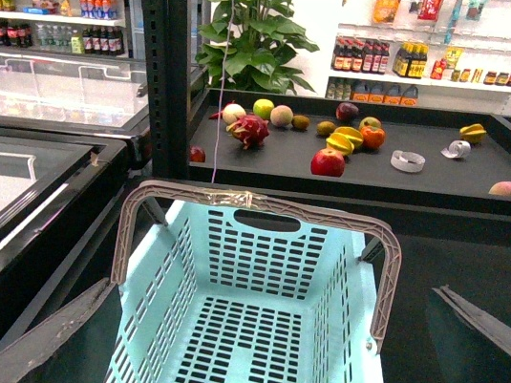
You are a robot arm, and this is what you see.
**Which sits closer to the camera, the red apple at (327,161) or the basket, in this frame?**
the basket

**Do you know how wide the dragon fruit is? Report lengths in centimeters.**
approximately 10.5 cm

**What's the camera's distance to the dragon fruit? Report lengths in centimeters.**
approximately 125.2 cm

